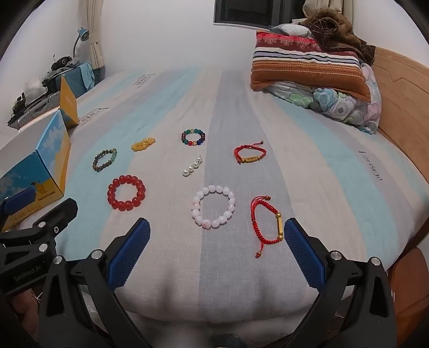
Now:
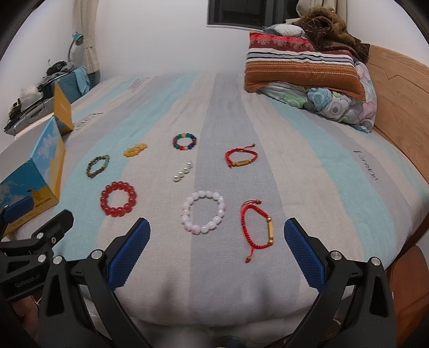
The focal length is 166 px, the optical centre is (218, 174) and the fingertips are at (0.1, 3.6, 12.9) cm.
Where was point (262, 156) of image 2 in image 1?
[270, 153]
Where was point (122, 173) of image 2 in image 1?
[130, 167]
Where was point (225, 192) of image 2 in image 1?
[235, 187]
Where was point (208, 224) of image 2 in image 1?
[219, 219]
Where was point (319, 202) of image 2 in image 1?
[324, 200]
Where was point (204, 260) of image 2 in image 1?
[214, 255]
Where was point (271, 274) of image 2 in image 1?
[278, 271]
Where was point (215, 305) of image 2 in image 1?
[224, 301]
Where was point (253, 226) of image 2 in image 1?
[263, 221]
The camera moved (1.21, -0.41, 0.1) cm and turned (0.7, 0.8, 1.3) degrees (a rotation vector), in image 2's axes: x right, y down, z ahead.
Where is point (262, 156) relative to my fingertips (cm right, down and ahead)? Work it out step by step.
Match in image 1: (270, 153)
Lens distortion: small
Without the rotation = (270, 153) rotated by (-0.7, -0.8, -1.3) degrees = (267, 154)
Shift in x = 267 - 262 = 5 px, too small to triangulate
Estimated depth ~ 35.7 cm
Right of the camera ~ 9.7 cm
Down from the camera ~ -4.0 cm
Offset = (right, down, depth) - fingertips = (9.7, -4.0, 35.7) - (0.1, 3.6, 12.9) = (9.6, -7.6, 22.8) cm
Between the fingers? no
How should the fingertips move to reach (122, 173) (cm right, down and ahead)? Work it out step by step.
Match in image 1: (130, 167)
Lens distortion: too large to triangulate
Estimated depth ~ 28.7 cm
Right of the camera ~ -18.9 cm
Down from the camera ~ -0.2 cm
Offset = (right, down, depth) - fingertips = (-18.9, -0.2, 28.7) - (0.1, 3.6, 12.9) = (-19.0, -3.8, 15.8) cm
Between the fingers? no
